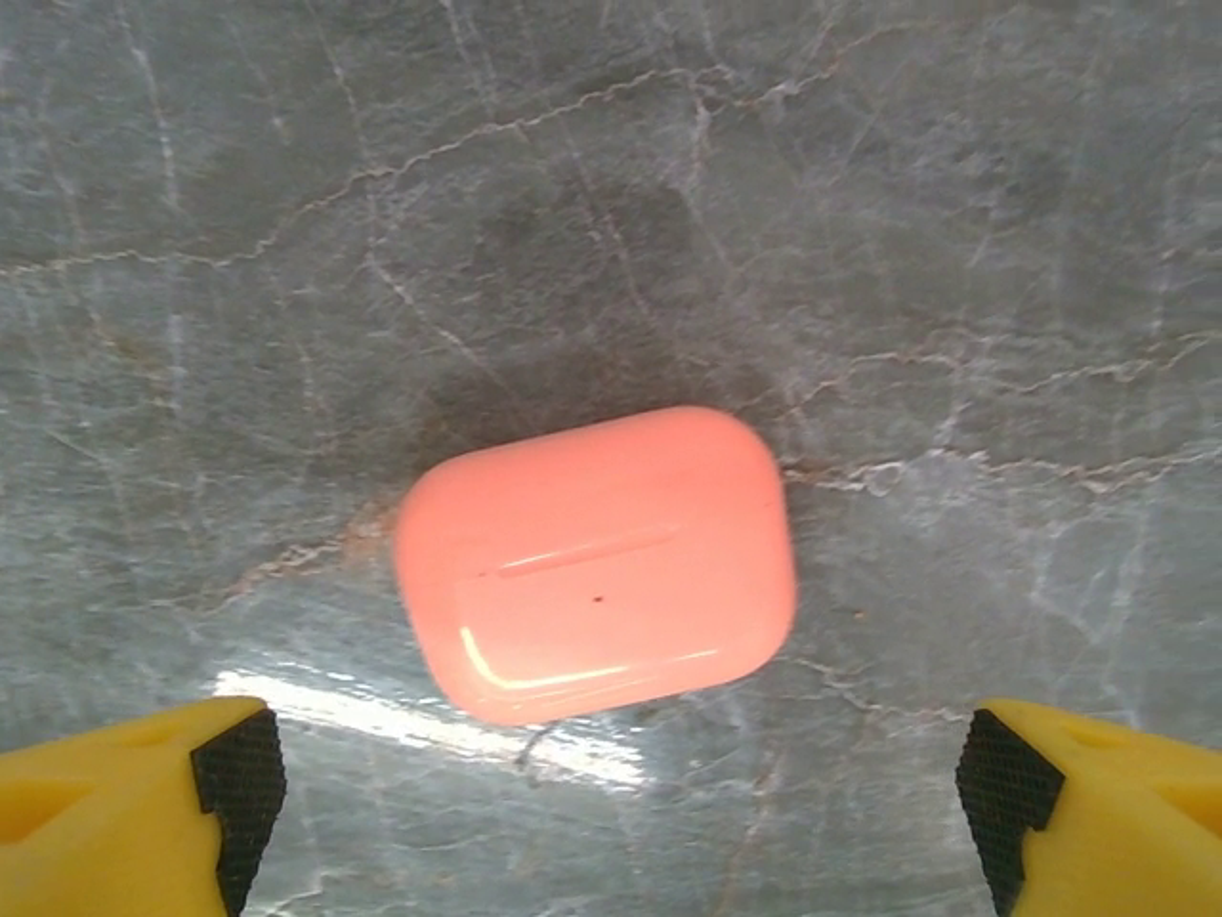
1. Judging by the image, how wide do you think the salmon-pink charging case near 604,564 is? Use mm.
57 mm.
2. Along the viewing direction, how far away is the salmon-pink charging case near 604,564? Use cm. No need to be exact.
11 cm.
